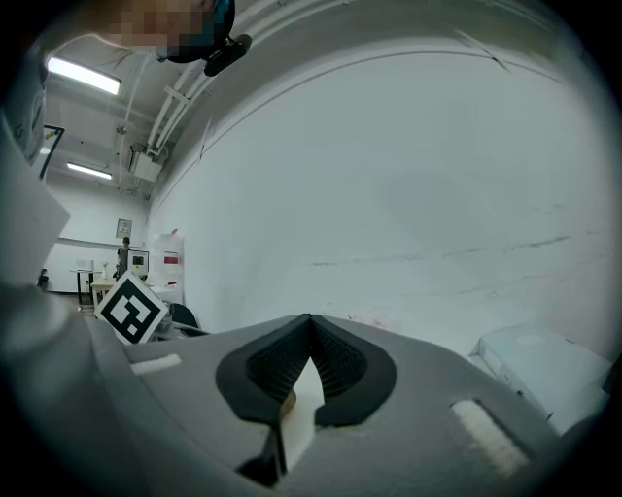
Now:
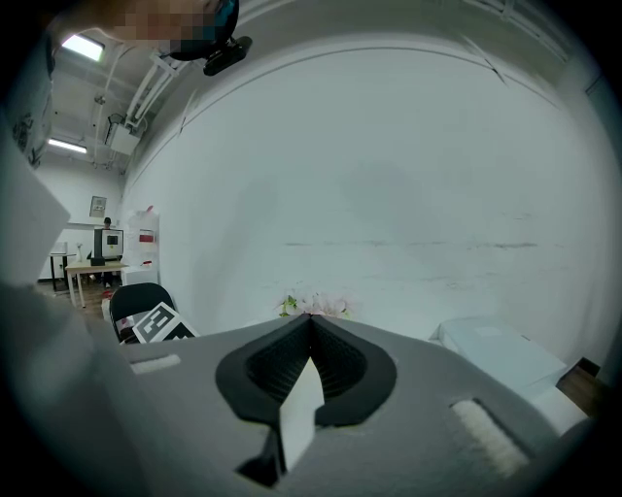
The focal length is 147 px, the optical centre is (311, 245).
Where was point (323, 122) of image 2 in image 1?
[339, 138]
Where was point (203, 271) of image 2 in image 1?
[228, 293]
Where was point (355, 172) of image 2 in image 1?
[379, 184]
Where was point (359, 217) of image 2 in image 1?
[388, 232]
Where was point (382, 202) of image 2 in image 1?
[411, 213]
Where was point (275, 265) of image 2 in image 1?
[303, 286]
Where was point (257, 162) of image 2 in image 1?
[277, 183]
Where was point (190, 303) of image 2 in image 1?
[215, 324]
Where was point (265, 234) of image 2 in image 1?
[291, 255]
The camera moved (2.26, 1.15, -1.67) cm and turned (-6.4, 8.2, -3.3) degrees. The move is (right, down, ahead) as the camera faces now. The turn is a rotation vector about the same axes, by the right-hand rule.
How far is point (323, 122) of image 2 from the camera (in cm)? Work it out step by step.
Match in image 1: (339, 138)
Lens distortion: too large to triangulate
Depth by eye ≈ 46.5 cm
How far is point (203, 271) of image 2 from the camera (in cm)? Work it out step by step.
Match in image 1: (228, 293)
Lens distortion: too large to triangulate
Depth by eye ≈ 64.7 cm
